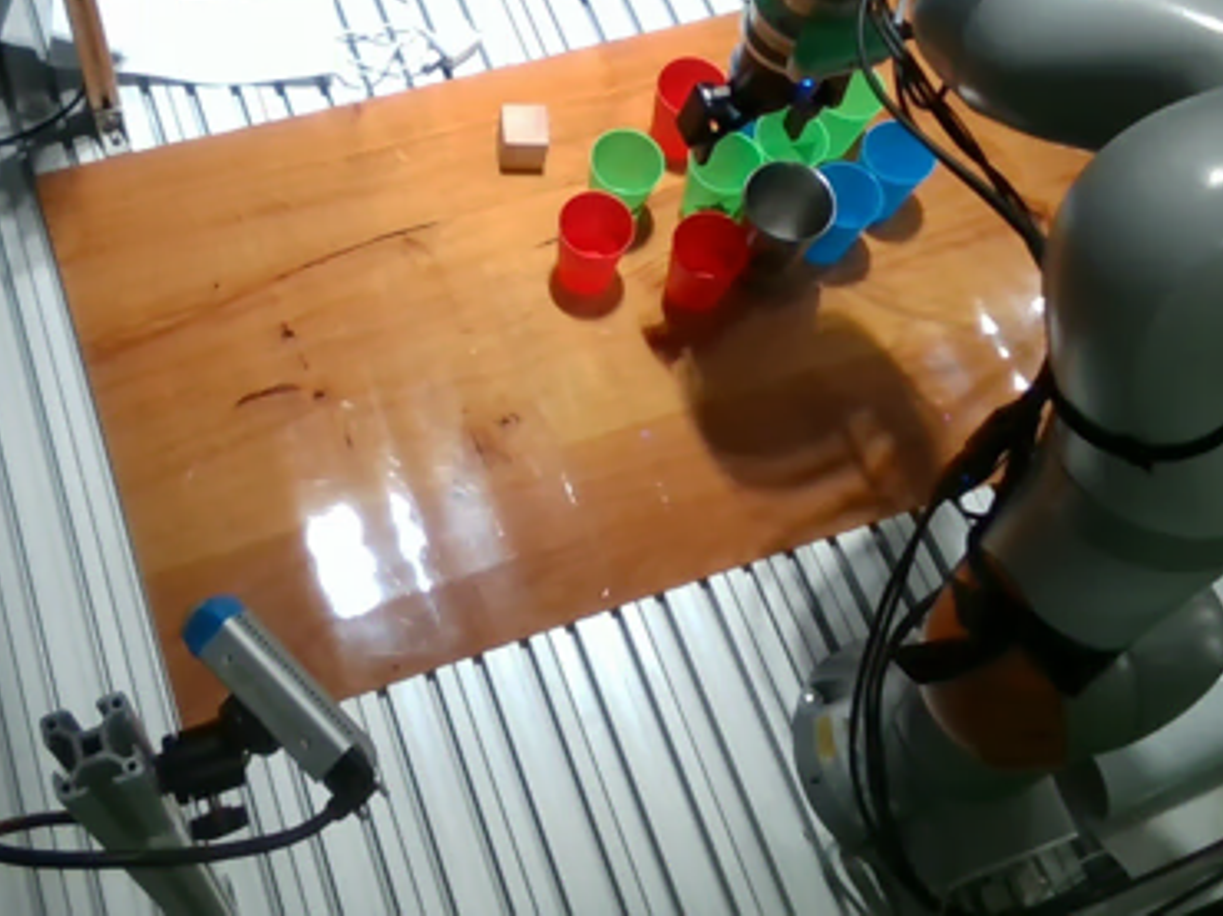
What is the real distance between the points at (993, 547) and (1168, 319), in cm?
27.2
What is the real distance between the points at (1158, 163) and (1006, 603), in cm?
32.7
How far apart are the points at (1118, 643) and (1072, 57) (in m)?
0.349
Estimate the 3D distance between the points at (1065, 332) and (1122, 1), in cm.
19.0
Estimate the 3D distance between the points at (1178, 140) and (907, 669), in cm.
42.8
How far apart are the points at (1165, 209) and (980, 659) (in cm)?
35.7
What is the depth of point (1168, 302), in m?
0.707
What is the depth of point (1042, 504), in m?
0.901
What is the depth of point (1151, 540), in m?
0.847
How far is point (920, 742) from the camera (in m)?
1.000
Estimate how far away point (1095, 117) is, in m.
0.839
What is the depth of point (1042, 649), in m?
0.914
